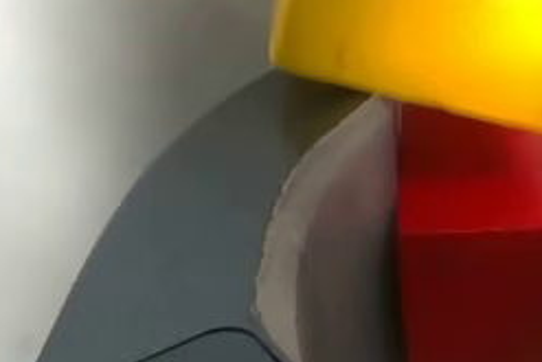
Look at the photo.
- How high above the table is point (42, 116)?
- 0 cm.
